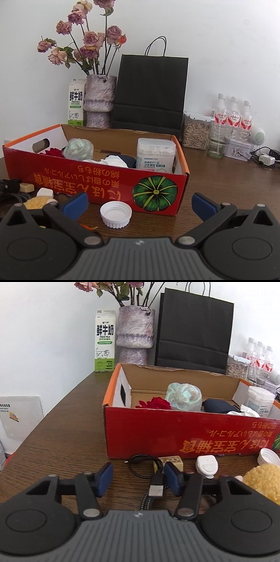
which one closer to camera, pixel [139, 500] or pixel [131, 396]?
Pixel [139, 500], I think.
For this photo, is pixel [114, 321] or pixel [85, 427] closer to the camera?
That would be pixel [85, 427].
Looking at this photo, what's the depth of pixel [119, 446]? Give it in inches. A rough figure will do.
Looks like 7 inches.
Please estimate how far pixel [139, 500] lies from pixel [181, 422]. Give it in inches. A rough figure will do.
Looks like 4 inches.
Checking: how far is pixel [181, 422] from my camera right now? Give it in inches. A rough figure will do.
It's about 6 inches away.
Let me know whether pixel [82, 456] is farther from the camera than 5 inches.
yes
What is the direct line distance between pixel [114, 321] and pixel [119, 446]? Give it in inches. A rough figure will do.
Roughly 19 inches in a straight line.
